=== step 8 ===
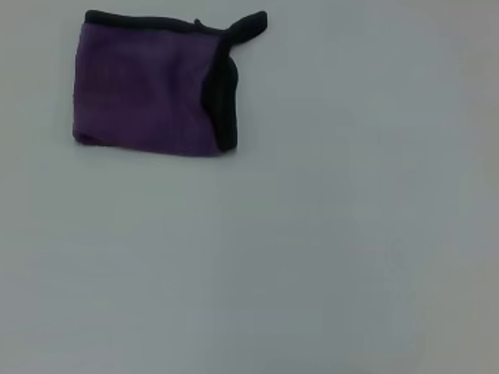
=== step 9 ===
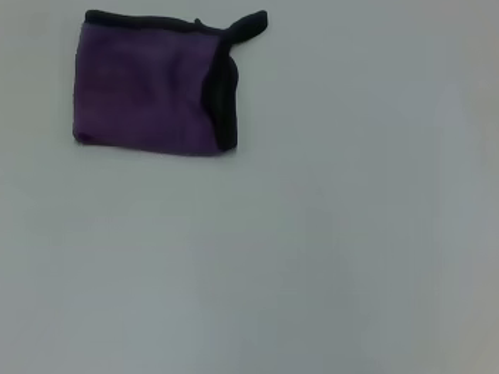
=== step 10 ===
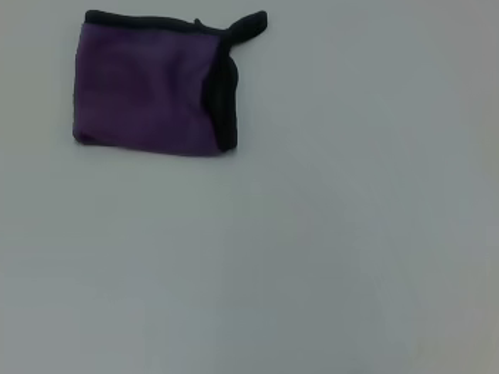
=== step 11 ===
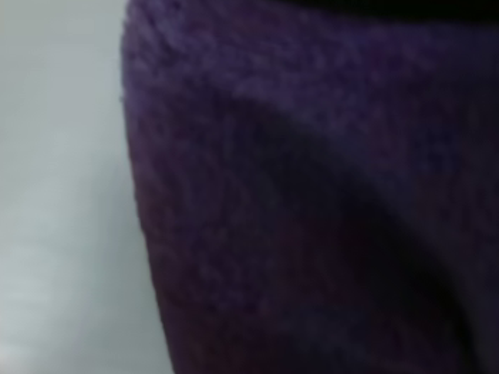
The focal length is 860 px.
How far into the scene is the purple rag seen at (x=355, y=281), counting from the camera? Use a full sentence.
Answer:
From where the picture was taken, the purple rag seen at (x=355, y=281) is about 12.3 cm away.
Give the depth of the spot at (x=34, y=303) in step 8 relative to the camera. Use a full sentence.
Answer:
The picture puts the spot at (x=34, y=303) in step 8 at a depth of 51.6 cm.
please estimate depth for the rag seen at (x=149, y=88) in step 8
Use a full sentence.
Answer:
The z-distance from the camera to the rag seen at (x=149, y=88) in step 8 is 59.9 cm.
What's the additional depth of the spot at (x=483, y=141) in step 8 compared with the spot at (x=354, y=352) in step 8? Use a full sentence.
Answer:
Relative to the camera, the spot at (x=483, y=141) in step 8 is deeper than the spot at (x=354, y=352) in step 8 by 9.0 cm.
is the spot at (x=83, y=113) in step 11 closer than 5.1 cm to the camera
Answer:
no
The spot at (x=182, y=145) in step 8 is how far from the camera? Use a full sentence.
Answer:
The z-distance from the camera to the spot at (x=182, y=145) in step 8 is 58.1 cm.
